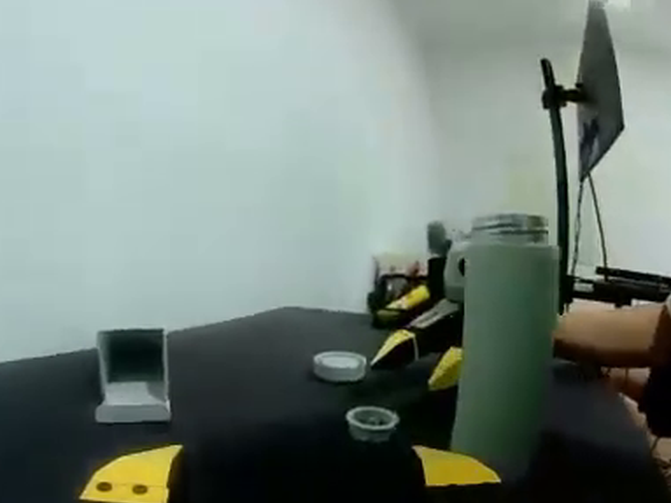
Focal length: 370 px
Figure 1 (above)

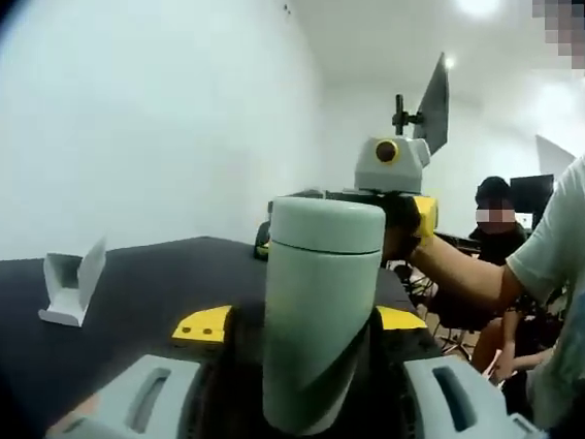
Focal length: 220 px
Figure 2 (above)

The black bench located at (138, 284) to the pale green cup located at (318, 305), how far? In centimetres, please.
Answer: 34.7 cm.
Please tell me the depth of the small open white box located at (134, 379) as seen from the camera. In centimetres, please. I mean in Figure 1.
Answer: 31.0 cm.
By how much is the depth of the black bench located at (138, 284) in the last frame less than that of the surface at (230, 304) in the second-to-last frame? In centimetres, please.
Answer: 45.9 cm.
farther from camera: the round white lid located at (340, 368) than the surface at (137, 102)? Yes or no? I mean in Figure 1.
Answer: No.
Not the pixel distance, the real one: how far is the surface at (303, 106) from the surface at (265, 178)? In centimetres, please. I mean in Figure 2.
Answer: 84.5 cm.
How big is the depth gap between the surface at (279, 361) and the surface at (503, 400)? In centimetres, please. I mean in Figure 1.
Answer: 27.1 cm.
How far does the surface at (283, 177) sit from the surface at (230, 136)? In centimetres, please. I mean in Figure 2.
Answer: 63.9 cm.
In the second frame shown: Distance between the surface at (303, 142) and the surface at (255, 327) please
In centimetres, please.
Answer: 167.1 cm.
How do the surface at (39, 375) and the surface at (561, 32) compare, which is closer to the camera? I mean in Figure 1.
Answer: The surface at (39, 375).
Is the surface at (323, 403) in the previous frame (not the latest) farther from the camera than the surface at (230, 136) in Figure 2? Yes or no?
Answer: No.
